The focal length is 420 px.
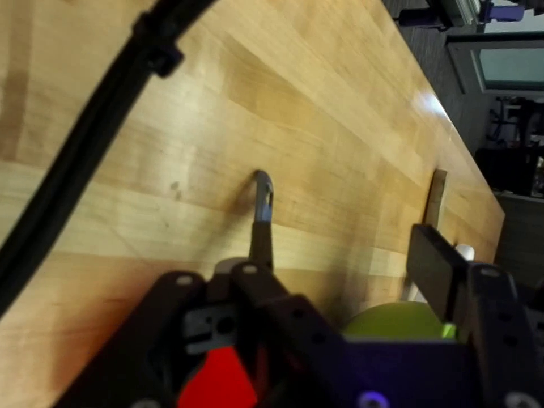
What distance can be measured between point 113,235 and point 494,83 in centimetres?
475.4

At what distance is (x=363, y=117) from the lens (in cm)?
31.4

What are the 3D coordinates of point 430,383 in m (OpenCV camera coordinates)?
(0.032, 0.036, 0.084)

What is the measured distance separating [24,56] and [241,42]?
0.098 metres

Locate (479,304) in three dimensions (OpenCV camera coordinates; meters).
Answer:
(0.050, 0.024, 0.101)

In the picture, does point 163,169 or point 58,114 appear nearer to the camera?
point 58,114

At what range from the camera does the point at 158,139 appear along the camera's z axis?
0.170 m

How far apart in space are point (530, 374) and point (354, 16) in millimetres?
251

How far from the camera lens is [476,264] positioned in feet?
0.427

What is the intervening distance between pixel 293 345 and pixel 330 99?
212 mm

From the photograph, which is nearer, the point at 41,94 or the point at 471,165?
the point at 41,94

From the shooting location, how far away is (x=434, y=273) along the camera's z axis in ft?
0.484

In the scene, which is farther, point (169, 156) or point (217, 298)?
point (169, 156)

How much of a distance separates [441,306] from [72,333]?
13.5 centimetres

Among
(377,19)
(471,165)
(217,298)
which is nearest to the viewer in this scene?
(217,298)

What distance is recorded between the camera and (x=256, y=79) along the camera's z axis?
0.690 feet

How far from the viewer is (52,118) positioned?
5.35 inches

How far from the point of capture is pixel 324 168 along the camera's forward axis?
28.2cm

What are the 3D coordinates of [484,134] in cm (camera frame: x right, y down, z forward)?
(274.5, -90.4, 537.1)

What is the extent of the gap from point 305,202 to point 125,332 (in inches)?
7.33

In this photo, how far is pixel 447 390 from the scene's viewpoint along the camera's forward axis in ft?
0.270

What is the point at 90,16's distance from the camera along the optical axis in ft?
0.454

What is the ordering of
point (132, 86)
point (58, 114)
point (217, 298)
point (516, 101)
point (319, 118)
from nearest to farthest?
point (132, 86) < point (217, 298) < point (58, 114) < point (319, 118) < point (516, 101)
